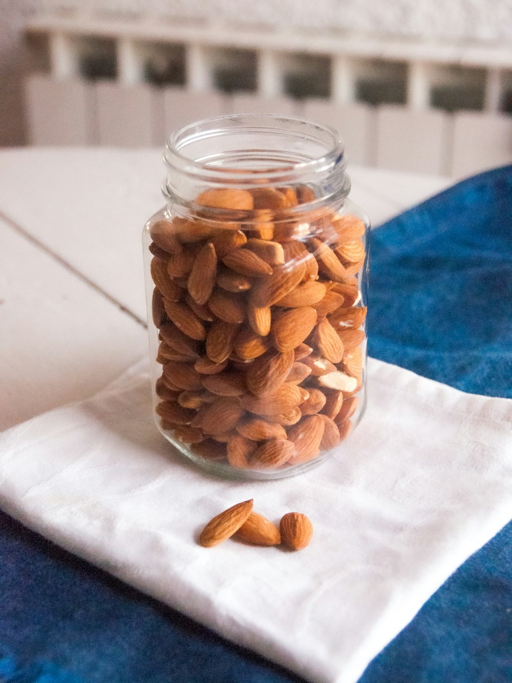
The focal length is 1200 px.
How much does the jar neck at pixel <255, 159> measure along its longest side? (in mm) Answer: 67 millimetres
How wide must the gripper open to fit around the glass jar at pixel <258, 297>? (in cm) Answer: 7.5 centimetres
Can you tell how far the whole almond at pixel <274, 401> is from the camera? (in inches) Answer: 16.4 inches
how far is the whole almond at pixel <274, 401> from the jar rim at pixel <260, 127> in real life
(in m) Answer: 0.109 metres
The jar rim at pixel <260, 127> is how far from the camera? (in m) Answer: 0.455 metres
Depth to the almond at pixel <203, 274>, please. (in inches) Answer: 15.8 inches
